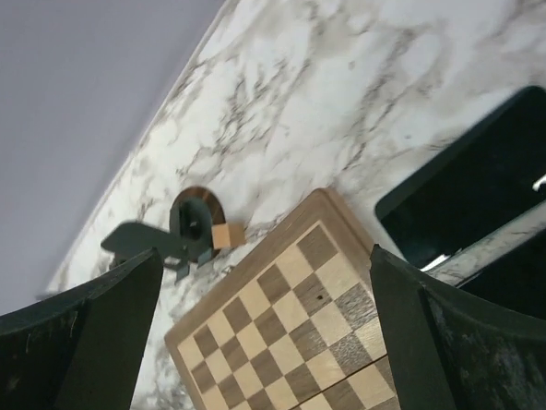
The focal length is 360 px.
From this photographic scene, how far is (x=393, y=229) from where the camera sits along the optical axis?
298mm

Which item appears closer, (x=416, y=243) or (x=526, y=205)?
(x=526, y=205)

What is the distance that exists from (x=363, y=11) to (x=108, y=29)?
0.840 ft

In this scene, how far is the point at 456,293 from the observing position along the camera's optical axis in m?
0.095

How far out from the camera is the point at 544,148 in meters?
0.238

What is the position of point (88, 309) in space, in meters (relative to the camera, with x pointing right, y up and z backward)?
(-0.048, -0.027, -0.094)

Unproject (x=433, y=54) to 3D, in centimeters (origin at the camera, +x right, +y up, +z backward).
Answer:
(12.7, 11.9, -28.3)

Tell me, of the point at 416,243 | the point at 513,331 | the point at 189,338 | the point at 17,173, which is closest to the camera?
the point at 513,331

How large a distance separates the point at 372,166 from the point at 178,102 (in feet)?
0.891

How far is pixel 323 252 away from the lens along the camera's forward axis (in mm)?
315

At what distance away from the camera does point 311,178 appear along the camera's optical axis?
351 mm

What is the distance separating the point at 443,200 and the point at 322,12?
0.207 meters

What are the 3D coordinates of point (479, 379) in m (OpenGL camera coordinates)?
(0.039, -0.033, -0.067)

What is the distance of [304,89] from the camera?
1.158 ft

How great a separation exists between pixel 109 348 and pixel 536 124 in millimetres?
282

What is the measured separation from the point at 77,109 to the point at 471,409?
477mm

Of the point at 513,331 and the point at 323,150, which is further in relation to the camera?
the point at 323,150

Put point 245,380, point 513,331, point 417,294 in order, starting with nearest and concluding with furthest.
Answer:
point 513,331
point 417,294
point 245,380

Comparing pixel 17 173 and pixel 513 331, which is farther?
pixel 17 173

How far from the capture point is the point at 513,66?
0.827 ft

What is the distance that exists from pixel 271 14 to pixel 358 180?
0.650 feet

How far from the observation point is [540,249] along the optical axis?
0.238 metres

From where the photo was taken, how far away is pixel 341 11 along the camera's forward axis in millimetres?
329
